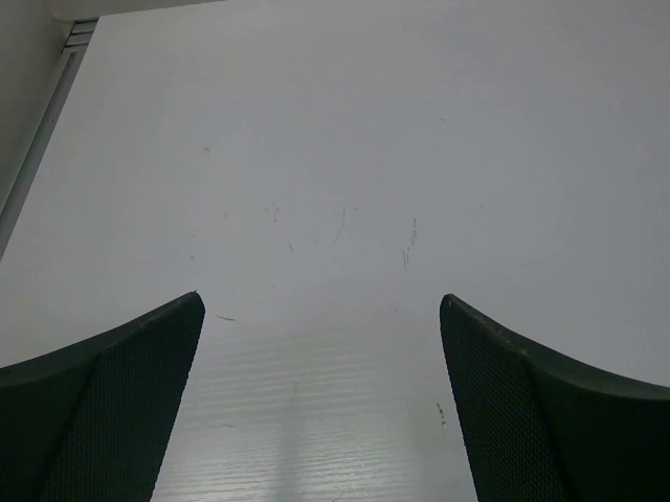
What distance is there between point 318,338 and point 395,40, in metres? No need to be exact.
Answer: 0.34 m.
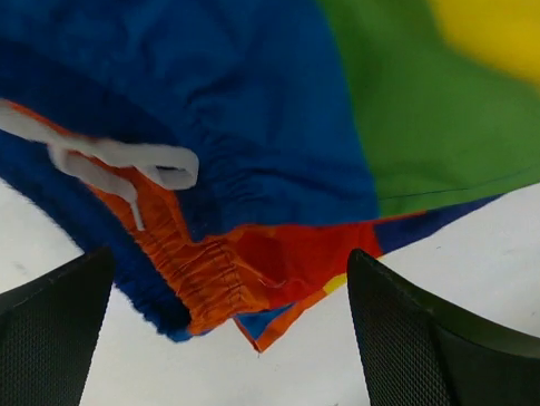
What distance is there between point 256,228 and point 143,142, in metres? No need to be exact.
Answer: 0.06 m.
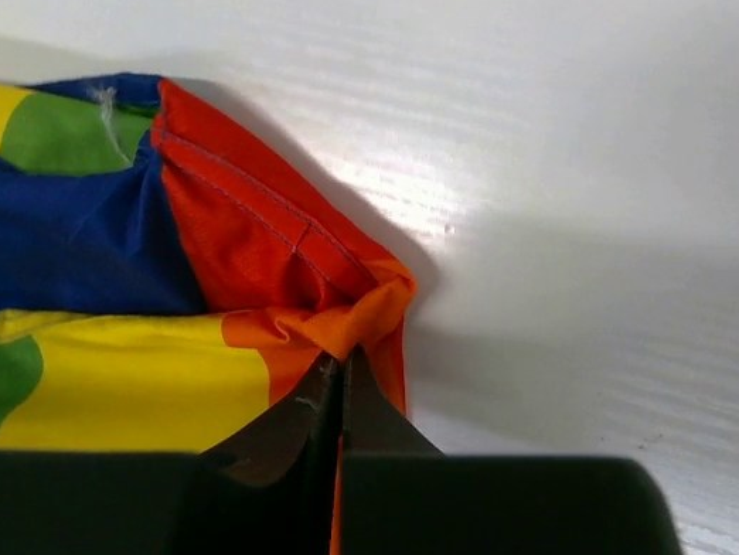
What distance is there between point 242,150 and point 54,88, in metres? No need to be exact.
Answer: 0.07 m.
